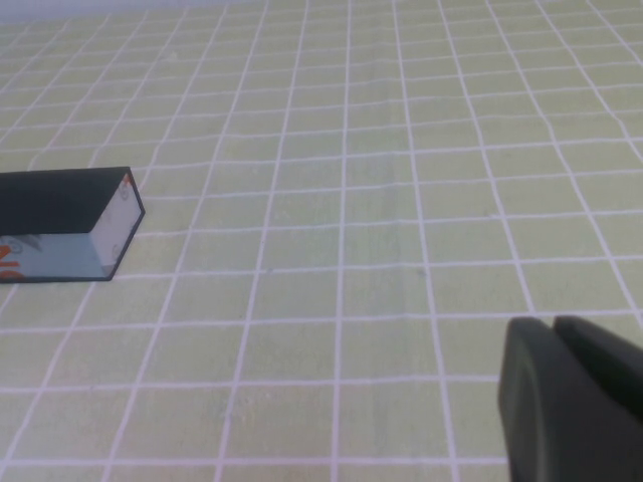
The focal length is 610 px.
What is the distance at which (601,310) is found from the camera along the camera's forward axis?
319 mm

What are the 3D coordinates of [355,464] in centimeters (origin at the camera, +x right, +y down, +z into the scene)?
(1.5, 9.1, 26.5)

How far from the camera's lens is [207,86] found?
56.8cm

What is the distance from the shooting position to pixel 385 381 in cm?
29.6

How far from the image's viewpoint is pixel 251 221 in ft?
1.308

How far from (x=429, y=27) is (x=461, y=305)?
1.350ft

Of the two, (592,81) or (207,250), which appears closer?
(207,250)

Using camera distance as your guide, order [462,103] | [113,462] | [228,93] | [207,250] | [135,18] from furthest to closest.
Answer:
[135,18] → [228,93] → [462,103] → [207,250] → [113,462]

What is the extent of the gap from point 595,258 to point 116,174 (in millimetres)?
292

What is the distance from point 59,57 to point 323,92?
1.046 feet

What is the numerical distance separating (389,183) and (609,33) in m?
0.328

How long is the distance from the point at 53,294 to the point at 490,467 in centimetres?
26.0

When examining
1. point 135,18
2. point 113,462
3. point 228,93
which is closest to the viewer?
point 113,462

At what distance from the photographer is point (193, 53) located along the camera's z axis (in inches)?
25.12

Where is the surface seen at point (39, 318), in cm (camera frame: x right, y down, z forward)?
(-15.8, 3.7, 34.8)

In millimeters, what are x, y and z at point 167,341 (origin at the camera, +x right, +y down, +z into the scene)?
(-81, 47, 326)

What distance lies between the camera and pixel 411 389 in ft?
0.956

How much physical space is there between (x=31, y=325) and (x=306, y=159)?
21.8cm

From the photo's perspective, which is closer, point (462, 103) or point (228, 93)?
point (462, 103)

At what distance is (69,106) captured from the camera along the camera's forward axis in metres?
0.561

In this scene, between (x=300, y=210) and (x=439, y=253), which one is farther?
(x=300, y=210)

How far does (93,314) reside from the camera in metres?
0.346

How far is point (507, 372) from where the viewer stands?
117 mm
